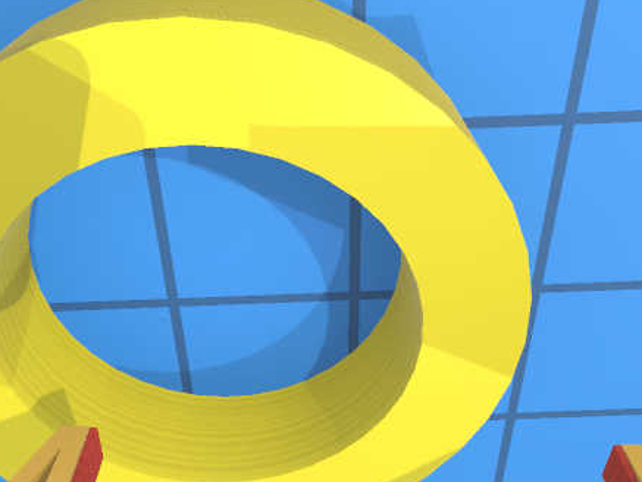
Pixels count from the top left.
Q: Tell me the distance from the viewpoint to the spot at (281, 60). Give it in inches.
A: 4
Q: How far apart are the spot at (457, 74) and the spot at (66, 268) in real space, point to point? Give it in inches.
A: 3
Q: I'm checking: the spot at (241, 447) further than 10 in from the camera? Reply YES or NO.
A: NO
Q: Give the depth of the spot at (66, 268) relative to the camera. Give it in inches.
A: 5
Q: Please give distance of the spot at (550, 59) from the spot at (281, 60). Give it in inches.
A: 2
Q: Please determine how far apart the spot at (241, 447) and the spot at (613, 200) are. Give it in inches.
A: 4
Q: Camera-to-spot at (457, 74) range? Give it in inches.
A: 5
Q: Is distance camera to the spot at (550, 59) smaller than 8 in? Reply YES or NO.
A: YES
